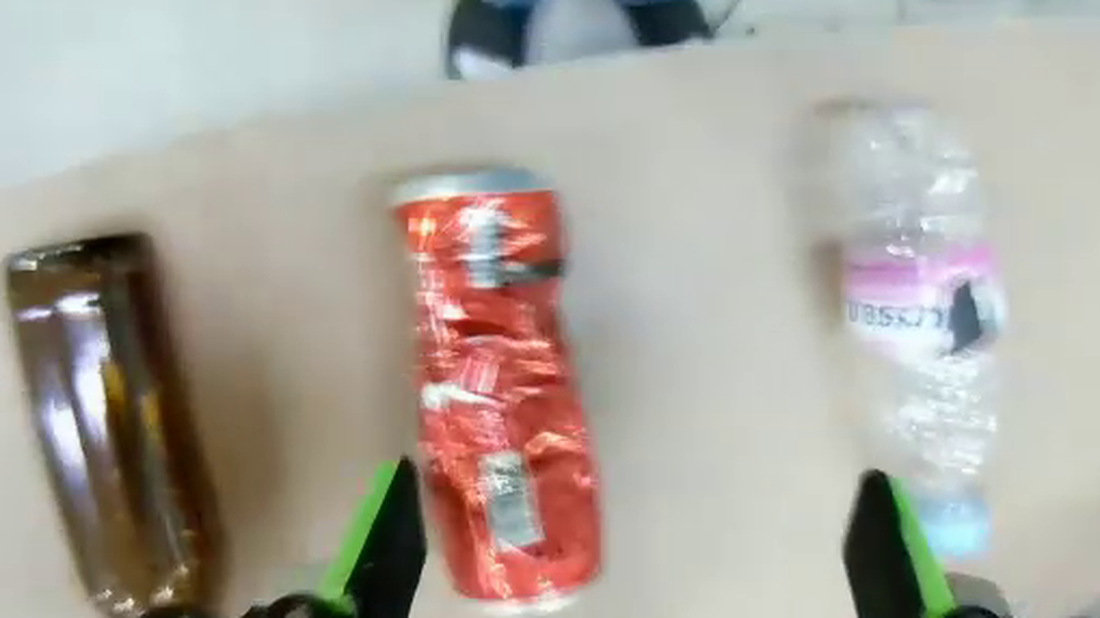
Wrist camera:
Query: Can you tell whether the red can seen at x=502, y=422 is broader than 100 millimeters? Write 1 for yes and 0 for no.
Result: 0
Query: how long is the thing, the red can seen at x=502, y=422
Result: 12.7 centimeters
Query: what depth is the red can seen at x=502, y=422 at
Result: 21.9 centimeters
